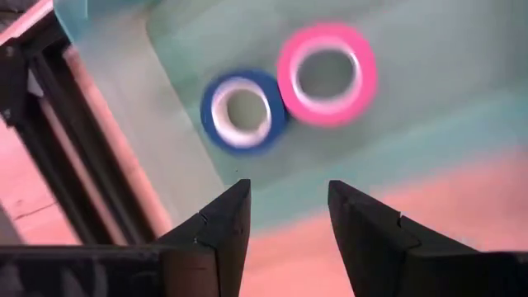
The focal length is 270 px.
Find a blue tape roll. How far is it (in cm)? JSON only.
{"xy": [235, 140], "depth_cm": 19.4}
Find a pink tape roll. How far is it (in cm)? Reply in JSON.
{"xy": [332, 112], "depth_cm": 17.3}
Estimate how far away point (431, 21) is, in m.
0.167
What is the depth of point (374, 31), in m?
0.177
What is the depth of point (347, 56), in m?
0.184
